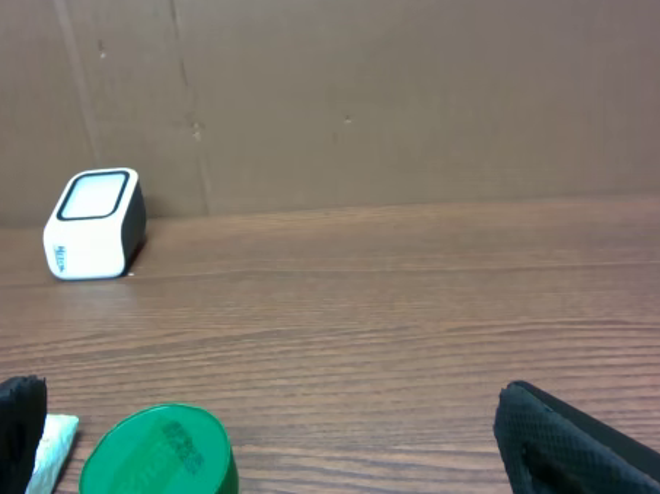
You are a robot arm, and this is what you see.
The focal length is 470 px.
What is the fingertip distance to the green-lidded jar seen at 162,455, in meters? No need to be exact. 0.14 meters
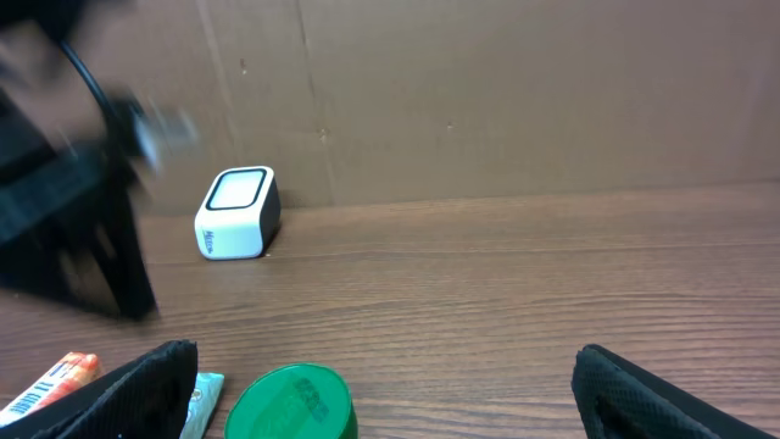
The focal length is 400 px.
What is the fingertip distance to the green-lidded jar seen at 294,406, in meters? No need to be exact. 0.14 meters
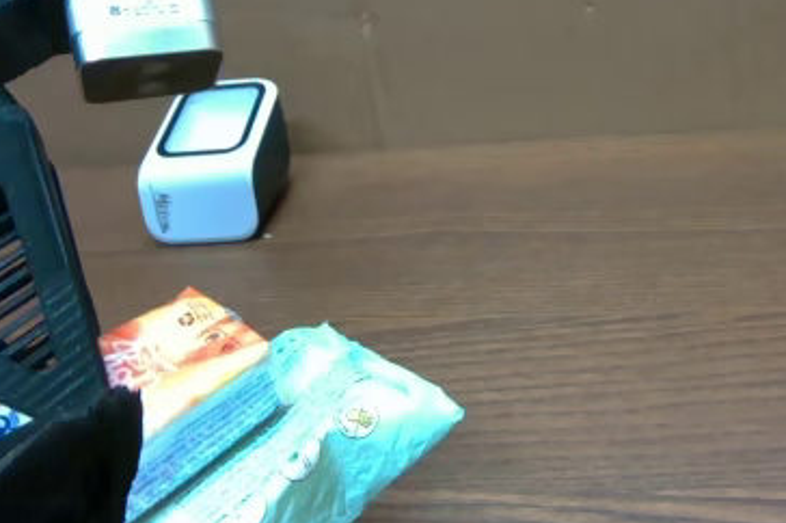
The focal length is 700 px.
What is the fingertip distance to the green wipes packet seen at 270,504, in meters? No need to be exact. 0.11 meters
